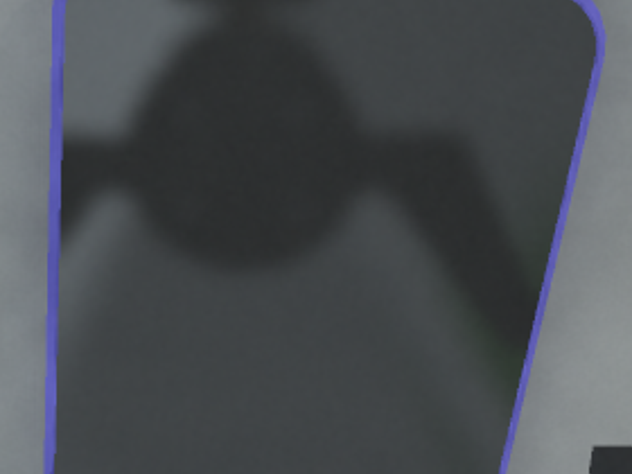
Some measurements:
As for the spot at pixel (610, 339) and the spot at pixel (222, 238), the farther away is the spot at pixel (610, 339).
Relative to the camera, the phone at (296, 267) sits at a depth of 10.6 centimeters.
The photo places the spot at pixel (432, 222) at a depth of 10.5 centimeters.
The photo places the spot at pixel (152, 73) at a depth of 9.4 centimeters.
